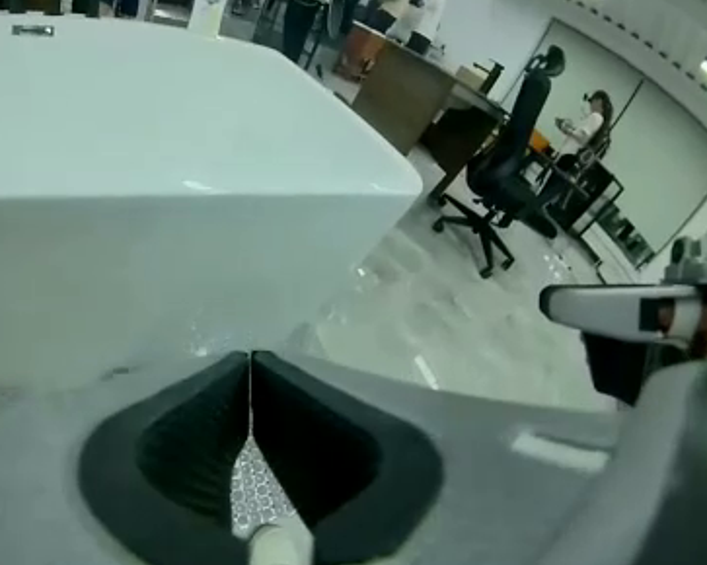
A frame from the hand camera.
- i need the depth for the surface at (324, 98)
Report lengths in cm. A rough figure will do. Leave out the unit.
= 64
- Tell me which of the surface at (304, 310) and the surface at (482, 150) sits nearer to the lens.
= surface at (304, 310)
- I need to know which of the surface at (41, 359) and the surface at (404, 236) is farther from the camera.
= surface at (404, 236)
